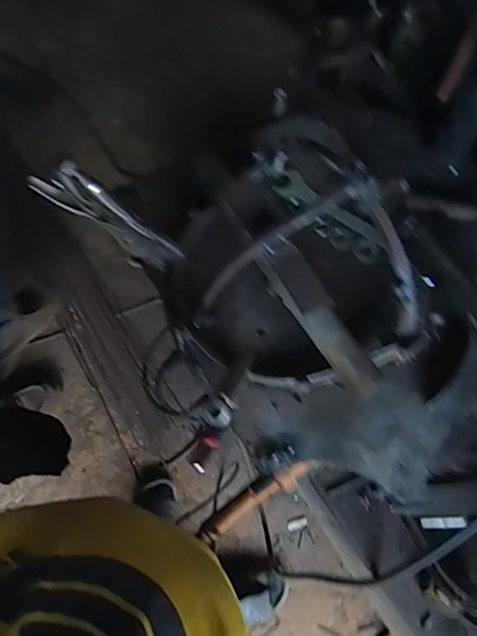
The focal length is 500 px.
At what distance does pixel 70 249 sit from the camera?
1.401 m

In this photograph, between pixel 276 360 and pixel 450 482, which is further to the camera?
pixel 450 482

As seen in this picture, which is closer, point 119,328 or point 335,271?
point 335,271

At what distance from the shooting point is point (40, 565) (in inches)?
10.26

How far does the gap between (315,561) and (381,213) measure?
1.031 m

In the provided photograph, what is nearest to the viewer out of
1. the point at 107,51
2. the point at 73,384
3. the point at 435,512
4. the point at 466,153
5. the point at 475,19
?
the point at 475,19

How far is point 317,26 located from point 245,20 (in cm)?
22.8

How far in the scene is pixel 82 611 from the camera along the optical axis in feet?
0.804

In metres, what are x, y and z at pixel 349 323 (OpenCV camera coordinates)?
(0.110, 0.006, 0.492)

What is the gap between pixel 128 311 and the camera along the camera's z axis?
4.625 feet

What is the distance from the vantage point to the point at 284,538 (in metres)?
1.208

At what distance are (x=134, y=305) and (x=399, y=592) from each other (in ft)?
3.209

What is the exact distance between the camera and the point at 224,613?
32.4cm

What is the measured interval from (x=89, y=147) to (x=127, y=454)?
102.4 centimetres

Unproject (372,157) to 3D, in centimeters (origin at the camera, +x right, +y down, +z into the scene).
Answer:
(17.2, -20.6, 64.1)

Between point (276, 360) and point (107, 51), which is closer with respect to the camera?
point (276, 360)

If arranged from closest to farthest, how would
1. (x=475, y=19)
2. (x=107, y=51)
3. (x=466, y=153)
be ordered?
(x=475, y=19), (x=466, y=153), (x=107, y=51)

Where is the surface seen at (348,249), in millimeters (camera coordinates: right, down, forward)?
(119, -74, 536)

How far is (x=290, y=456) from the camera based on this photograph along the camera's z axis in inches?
17.79

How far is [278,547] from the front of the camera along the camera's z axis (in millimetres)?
1180

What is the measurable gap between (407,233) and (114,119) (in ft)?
4.551

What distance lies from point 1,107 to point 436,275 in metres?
1.654

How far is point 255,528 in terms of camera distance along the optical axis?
119.7cm
